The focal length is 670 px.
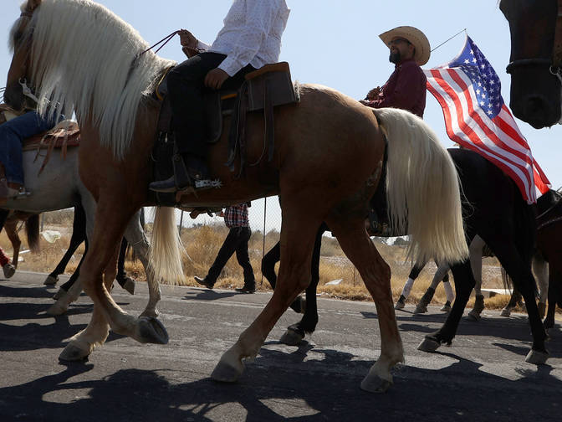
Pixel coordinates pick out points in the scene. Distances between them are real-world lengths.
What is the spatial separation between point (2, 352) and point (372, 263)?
2.85 metres

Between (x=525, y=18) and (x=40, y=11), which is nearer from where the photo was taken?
(x=525, y=18)

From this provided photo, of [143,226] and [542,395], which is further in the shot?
[143,226]

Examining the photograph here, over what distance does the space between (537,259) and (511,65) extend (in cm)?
889

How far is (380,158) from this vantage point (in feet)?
16.2

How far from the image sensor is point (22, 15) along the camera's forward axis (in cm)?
531

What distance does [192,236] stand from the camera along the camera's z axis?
2034cm

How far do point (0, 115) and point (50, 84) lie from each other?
267 cm

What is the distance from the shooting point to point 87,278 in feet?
15.4

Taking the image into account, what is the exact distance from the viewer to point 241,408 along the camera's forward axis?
390 cm

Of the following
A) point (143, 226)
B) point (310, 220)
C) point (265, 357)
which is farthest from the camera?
point (143, 226)

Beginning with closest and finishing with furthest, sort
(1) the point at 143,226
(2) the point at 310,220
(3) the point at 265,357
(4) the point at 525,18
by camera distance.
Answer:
(4) the point at 525,18
(2) the point at 310,220
(3) the point at 265,357
(1) the point at 143,226

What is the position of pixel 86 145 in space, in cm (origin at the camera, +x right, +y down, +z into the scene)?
(-146, -49, 495)

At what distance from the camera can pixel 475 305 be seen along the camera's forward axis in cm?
1028

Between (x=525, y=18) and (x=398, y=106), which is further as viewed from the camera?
(x=398, y=106)

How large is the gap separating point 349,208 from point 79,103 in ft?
7.26

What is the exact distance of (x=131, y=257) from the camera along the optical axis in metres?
13.5

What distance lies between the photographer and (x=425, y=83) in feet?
20.7

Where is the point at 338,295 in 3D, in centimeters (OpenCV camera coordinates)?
(101, 150, 1209)

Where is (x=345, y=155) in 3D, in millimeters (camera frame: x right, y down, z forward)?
(443, -385, 4659)

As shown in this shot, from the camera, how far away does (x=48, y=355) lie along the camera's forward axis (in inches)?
194

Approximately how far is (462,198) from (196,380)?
11.9 ft

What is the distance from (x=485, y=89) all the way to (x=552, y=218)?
2.43 meters
